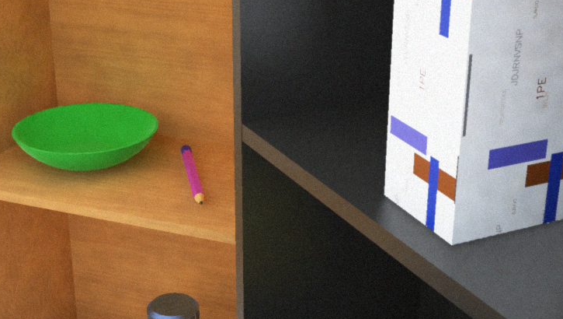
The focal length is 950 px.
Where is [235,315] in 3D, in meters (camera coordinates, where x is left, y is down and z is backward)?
(0.051, 0.172, -1.051)

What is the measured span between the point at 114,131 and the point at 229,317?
0.807ft

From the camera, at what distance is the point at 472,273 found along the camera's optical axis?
1.430 ft

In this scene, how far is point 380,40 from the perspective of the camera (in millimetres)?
642

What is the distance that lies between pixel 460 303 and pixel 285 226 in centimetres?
24.3

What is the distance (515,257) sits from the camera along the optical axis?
1.475 ft

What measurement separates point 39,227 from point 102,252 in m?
0.09

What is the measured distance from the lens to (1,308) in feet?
3.25

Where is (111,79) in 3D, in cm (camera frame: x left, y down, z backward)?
(17.9, -8.4, -99.7)

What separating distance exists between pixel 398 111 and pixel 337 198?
0.06 m

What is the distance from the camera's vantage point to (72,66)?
1.01 metres

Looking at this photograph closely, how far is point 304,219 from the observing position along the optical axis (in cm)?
66.5

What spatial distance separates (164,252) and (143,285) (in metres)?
0.06

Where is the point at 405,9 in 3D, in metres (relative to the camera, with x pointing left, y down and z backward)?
(-0.061, -0.073, -0.463)

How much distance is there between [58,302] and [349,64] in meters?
0.59

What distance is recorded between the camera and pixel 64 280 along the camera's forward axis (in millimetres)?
1099

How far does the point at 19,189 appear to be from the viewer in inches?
34.31

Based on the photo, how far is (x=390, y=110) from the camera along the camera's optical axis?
0.49 meters
